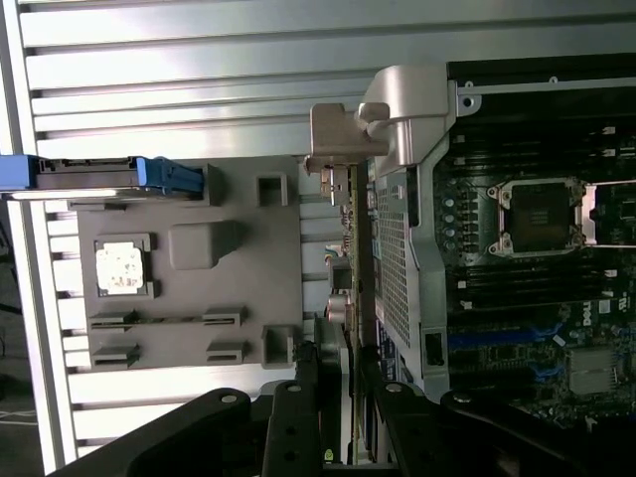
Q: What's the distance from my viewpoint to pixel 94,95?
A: 0.380 meters.
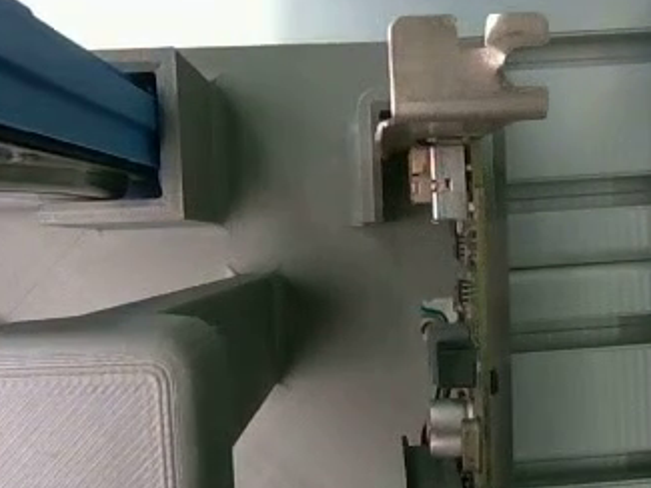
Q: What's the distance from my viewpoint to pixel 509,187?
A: 0.220 meters.
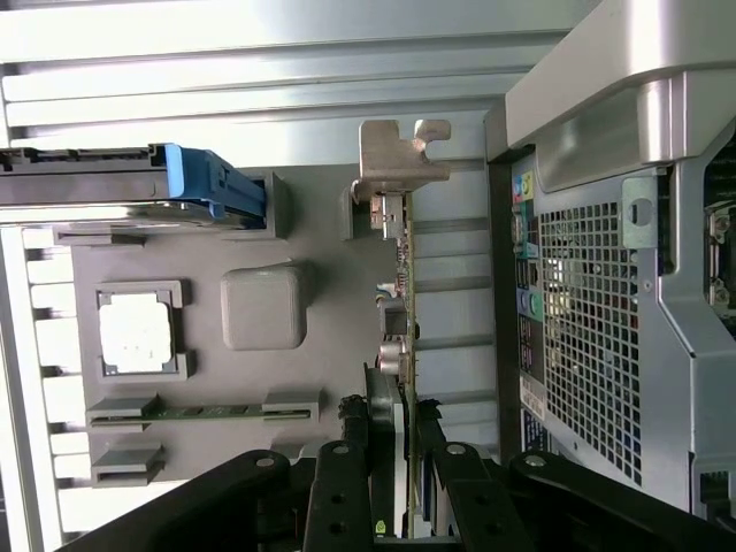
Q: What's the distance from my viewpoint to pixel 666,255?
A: 0.155 meters.
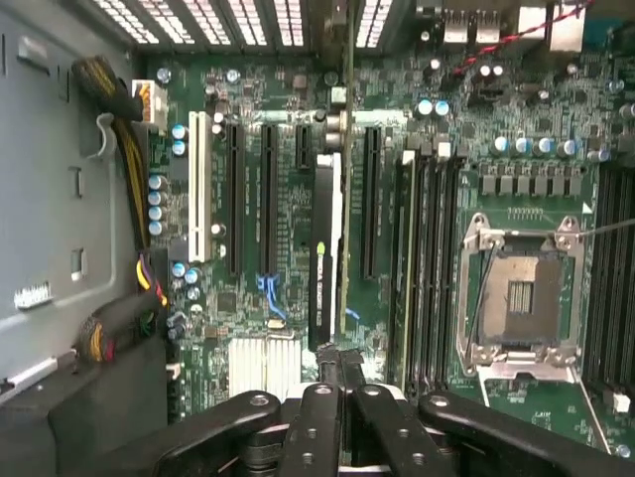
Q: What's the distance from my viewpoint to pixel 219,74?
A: 0.232 meters.
